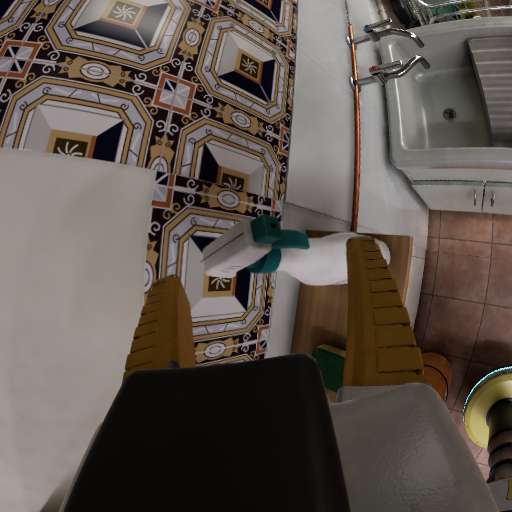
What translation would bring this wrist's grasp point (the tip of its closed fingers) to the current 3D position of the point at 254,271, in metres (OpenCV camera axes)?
(-0.007, 0.001, 0.060)

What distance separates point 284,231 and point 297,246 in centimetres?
1.6

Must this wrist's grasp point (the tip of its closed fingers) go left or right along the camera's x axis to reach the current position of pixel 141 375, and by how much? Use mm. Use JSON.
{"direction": "left", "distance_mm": 24}

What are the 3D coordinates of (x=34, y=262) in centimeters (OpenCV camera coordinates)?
(-23.2, 0.7, 19.5)

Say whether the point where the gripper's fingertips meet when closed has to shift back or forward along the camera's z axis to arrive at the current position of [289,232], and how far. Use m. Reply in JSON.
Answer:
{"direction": "forward", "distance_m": 0.030}

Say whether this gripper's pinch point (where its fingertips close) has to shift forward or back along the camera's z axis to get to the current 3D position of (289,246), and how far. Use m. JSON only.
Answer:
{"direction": "forward", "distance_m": 0.028}

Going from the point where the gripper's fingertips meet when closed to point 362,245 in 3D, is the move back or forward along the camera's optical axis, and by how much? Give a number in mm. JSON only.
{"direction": "back", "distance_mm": 29}

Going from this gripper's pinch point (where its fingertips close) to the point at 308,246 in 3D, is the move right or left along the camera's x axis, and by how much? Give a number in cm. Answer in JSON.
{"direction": "right", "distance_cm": 3.9}

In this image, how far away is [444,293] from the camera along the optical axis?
1185 millimetres

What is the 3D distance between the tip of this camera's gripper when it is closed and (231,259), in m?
0.032

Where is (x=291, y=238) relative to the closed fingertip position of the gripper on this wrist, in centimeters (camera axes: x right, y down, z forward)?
(2.2, -2.7, 2.9)

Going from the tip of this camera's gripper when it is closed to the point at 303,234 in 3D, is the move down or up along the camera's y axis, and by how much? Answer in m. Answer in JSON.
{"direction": "up", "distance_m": 0.031}

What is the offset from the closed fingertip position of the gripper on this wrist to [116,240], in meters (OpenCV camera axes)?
(-0.163, -0.031, 0.089)

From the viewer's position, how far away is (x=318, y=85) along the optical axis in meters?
0.460

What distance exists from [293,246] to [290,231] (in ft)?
0.040

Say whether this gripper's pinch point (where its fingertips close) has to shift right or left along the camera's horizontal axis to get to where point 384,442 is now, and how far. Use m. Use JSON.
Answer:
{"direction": "right", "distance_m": 0.017}

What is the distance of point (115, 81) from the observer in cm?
22.0

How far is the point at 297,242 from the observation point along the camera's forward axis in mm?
199

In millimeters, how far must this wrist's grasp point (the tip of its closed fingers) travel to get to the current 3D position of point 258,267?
56

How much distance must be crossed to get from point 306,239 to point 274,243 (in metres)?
0.038
